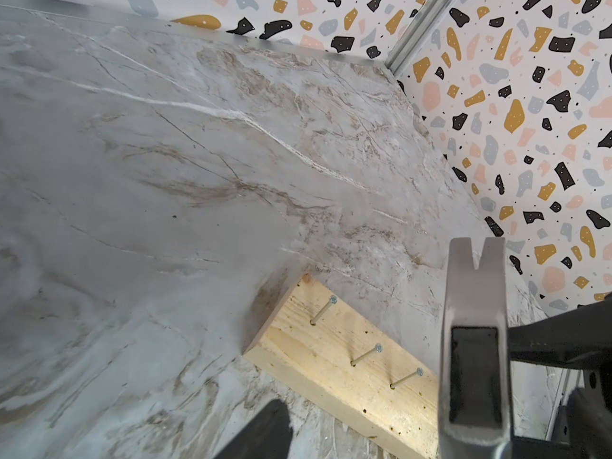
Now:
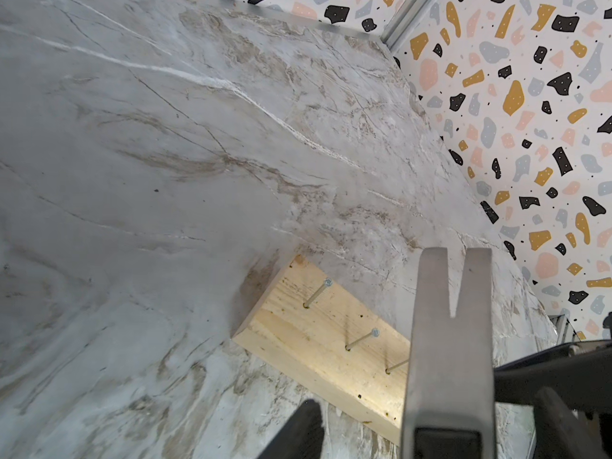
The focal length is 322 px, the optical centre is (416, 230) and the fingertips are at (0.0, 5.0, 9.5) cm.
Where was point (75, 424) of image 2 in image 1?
[98, 437]
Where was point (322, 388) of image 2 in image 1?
[328, 403]
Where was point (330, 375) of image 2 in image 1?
[336, 389]
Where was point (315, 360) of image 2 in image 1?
[321, 376]
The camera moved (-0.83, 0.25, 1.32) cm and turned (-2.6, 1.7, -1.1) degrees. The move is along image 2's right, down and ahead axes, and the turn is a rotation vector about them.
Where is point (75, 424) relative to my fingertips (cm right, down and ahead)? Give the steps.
Same point in image 1: (98, 437)
Lens distortion: small
Without the rotation = (98, 437) rotated by (2.6, -1.7, 1.1) degrees = (84, 417)
Parallax in x = 84 − 75 = 9 px, too small to triangulate
Depth ≈ 19.0 cm
Right of the camera ≈ -20.3 cm
Down from the camera ≈ 10.7 cm
Offset = (right, down, depth) − fingertips = (-20.3, 10.7, 19.0) − (0.0, 5.0, 9.5) = (-20.3, 5.7, 9.5) cm
Between the fingers? no
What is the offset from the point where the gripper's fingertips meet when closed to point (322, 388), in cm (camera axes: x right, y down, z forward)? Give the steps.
Same point in image 1: (328, 403)
Lens distortion: small
Without the rotation = (328, 403) rotated by (2.6, -1.7, 1.1) degrees = (317, 384)
Parallax in x = 317 − 322 = -5 px, too small to triangulate
Depth ≈ 27.9 cm
Right of the camera ≈ -8.2 cm
Down from the camera ≈ 12.7 cm
Offset = (right, down, depth) − fingertips = (-8.2, 12.7, 27.9) − (0.0, 5.0, 9.5) = (-8.2, 7.7, 18.4) cm
Between the fingers? no
